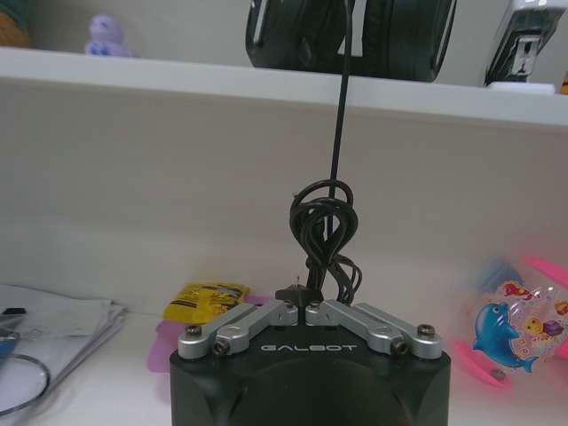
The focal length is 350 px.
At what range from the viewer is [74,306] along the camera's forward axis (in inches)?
19.93

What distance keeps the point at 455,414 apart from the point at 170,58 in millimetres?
558

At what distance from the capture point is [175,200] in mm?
492

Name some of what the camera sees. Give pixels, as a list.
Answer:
- dangling black headphone cable [324,222]

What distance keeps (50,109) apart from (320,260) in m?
0.450

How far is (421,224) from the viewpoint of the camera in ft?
1.569

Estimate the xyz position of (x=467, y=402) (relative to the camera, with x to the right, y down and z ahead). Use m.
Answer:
(0.229, 0.230, 0.424)

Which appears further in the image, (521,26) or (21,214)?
(21,214)

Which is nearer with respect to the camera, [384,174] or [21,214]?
[384,174]

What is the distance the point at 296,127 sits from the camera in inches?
17.82

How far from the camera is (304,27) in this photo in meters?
0.225

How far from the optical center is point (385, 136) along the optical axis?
448 mm

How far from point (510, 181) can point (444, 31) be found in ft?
0.969

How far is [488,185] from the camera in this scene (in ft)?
1.502

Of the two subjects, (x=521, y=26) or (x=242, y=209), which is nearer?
(x=521, y=26)

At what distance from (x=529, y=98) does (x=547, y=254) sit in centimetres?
36.7

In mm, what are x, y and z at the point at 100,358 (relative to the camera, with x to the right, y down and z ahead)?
(-230, 184, 441)

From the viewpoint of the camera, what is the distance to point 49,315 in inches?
18.73
